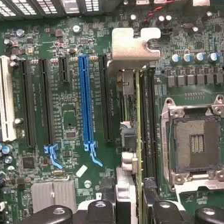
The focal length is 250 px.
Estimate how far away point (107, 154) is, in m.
0.27
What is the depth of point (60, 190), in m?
0.26
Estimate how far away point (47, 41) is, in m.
0.26
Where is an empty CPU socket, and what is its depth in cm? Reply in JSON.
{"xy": [194, 142], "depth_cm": 26.8}
